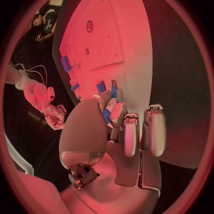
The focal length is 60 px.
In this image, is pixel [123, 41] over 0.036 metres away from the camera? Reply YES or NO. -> YES.
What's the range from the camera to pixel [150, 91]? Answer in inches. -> I'd say 3.9 inches.
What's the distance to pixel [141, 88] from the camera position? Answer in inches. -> Roughly 4.3 inches.
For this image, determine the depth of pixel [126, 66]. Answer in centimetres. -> It's roughly 10.4 centimetres from the lens.
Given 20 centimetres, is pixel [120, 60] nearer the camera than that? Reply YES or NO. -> YES.
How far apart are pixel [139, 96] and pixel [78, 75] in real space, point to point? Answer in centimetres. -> Just about 23.9 centimetres.
